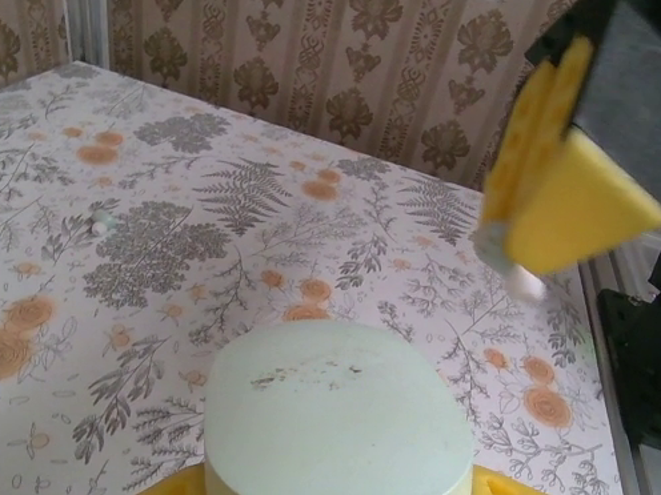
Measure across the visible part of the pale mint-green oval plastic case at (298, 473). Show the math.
Actual span ≈ 3.5 cm
Edge pixels: (205, 473), (471, 473)
Span in the image = 471 - 205 = 266 px
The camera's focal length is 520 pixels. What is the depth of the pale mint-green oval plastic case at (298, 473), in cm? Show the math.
Depth = focal length · actual span / span in the image = 520 · 3.5 / 266 = 6.8 cm
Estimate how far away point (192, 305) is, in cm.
40.7
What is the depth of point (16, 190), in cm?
46.8
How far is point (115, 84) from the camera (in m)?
0.684
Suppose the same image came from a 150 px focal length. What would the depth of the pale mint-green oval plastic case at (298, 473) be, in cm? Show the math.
Depth = focal length · actual span / span in the image = 150 · 3.5 / 266 = 2.0 cm
